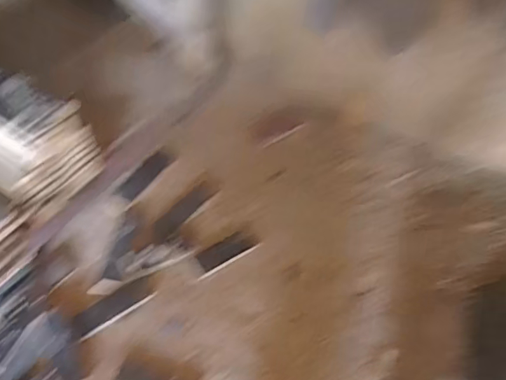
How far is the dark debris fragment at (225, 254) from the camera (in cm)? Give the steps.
Opposite edges: (198, 267), (252, 236)
Actual span ≈ 12.6 cm
Span in pixels = sqrt((252 - 198)^2 + (267 - 236)^2) = 62 px
Focal length ≈ 490 px
Distance = focal length * actual span / span in pixels = 490 * 12.6 / 62 = 99.6 cm
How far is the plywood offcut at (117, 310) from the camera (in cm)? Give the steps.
Opposite edges: (76, 329), (152, 282)
Actual span ≈ 16.8 cm
Span in pixels = sqrt((152 - 76)^2 + (329 - 282)^2) = 89 px
Distance = focal length * actual span / span in pixels = 490 * 16.8 / 89 = 92.5 cm
